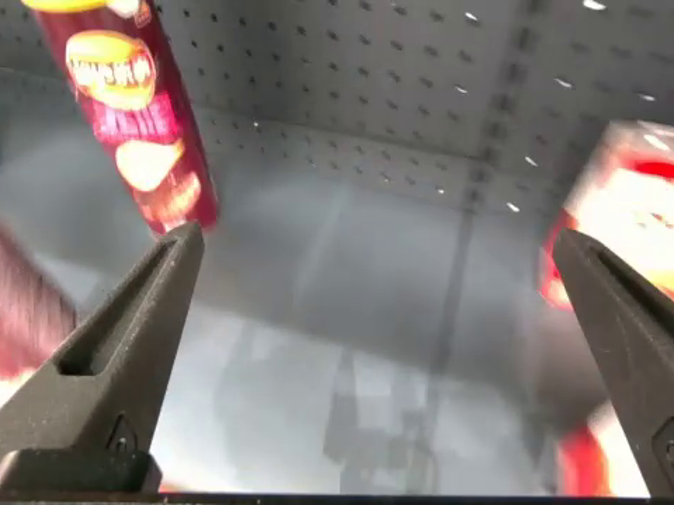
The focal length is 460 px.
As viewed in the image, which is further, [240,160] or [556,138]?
[240,160]

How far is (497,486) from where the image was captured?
0.282 metres

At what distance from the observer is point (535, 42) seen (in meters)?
0.287

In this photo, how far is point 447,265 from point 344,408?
15.6 centimetres

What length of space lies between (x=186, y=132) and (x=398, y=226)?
0.199 meters

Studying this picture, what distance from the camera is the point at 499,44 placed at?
0.966 ft

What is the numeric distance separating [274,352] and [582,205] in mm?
241

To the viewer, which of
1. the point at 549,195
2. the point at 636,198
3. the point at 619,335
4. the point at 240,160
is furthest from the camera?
the point at 240,160

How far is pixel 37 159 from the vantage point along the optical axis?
19.04 inches

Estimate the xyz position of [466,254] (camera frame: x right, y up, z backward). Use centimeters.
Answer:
(11.6, -0.2, -40.7)

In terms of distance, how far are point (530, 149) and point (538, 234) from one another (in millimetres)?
89

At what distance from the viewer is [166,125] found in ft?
1.005

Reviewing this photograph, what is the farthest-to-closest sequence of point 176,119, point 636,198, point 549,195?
point 549,195 > point 176,119 > point 636,198

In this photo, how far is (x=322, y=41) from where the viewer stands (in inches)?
13.07

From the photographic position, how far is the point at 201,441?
0.988 ft

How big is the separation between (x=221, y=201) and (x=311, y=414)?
0.226 meters

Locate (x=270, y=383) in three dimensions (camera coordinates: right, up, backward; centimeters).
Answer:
(-4.7, -9.4, -32.7)

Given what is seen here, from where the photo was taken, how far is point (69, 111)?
19.10 inches

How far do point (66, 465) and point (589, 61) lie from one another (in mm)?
333

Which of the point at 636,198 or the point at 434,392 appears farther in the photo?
the point at 434,392

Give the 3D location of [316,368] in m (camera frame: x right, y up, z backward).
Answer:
(-0.015, -0.085, -0.335)

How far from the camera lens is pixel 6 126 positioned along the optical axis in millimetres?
506

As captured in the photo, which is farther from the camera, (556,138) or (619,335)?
(556,138)
